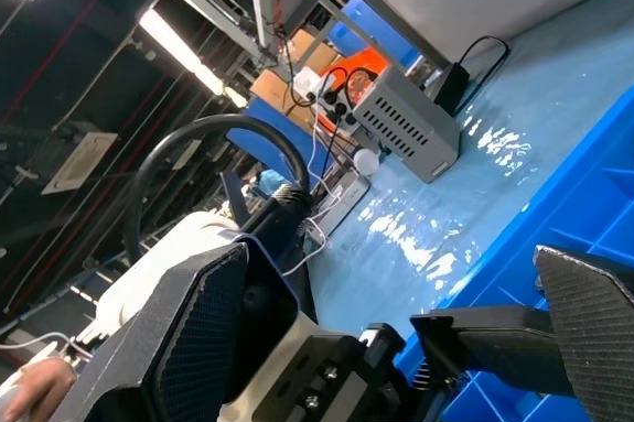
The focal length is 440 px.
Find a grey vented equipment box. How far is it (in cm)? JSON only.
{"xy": [396, 112], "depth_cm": 66.7}
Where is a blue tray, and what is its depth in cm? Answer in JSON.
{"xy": [597, 206], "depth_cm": 29.7}
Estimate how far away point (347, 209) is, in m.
1.044
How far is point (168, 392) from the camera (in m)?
0.062
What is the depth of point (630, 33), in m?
0.487
